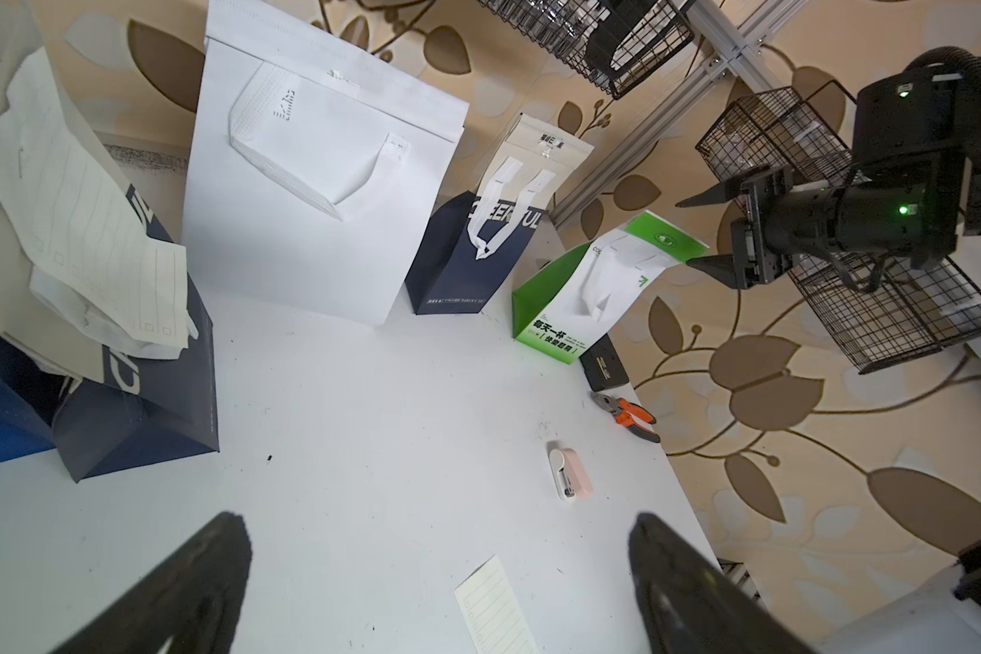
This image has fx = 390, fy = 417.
lateral correction for the white bag seen at (325, 138) = left
the white bag seen at (325, 138) vertical misalignment, end effector frame = 2.4 in up
forward distance from the jaw tips along the approach axis to the white bag seen at (325, 138) = 13.0 in
